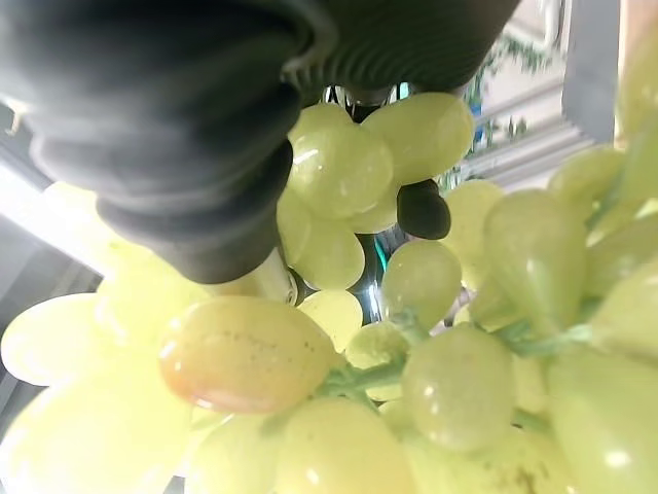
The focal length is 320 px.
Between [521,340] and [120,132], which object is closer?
[120,132]

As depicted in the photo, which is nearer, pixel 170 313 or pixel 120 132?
pixel 120 132

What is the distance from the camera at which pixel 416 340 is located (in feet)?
0.250

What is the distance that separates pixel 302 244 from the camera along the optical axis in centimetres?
8.7

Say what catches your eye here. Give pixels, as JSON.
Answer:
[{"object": "green grapes", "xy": [410, 350]}]

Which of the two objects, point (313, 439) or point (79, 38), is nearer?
point (79, 38)

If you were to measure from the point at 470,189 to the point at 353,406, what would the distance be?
7.1 centimetres

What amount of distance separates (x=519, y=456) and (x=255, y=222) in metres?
0.069

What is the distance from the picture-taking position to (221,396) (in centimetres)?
6.2

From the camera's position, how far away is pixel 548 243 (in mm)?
67

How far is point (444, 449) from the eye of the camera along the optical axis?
0.212 ft

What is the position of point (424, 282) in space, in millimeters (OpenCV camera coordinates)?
(28, 5, 81)

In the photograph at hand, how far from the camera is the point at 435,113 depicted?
80 millimetres

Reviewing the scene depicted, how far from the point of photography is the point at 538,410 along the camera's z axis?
0.215 ft

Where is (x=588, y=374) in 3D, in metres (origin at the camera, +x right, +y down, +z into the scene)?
(0.051, 0.020, 0.060)

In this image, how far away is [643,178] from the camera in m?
0.070

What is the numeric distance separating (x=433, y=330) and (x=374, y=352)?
17mm

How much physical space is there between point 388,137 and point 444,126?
1.4cm
